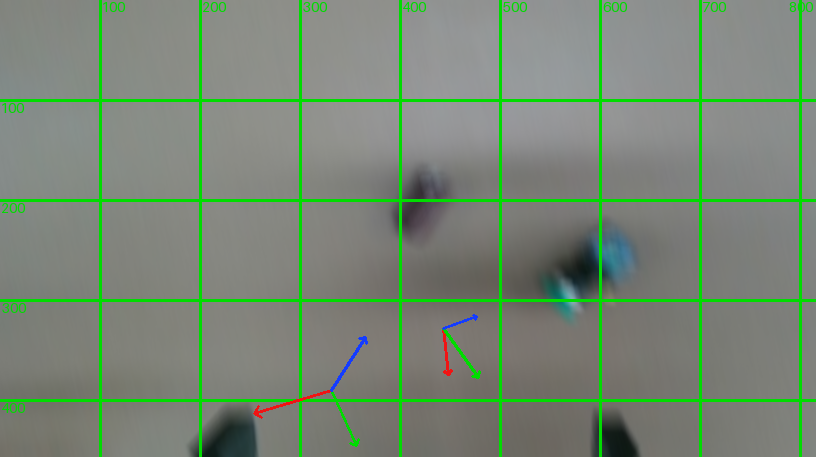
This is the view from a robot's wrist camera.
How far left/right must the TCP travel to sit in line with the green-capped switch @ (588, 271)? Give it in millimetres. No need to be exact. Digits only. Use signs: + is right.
114
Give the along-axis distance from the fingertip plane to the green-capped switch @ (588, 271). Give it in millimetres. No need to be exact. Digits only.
311
